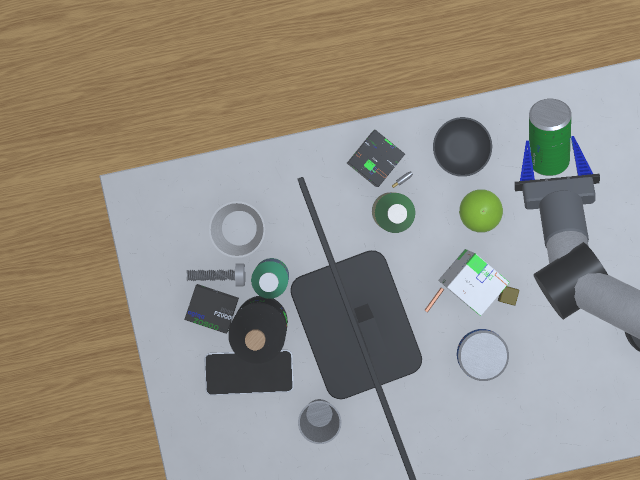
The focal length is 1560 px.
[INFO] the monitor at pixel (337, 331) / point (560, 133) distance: 1.7 ft
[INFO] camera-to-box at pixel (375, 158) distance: 8.2 ft
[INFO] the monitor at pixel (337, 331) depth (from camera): 8.6 ft
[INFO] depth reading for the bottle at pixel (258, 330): 7.6 ft
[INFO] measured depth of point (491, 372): 8.5 ft
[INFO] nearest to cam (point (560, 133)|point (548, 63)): Point (560, 133)
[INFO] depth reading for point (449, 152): 8.6 ft
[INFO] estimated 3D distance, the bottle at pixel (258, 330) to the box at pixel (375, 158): 1.2 ft
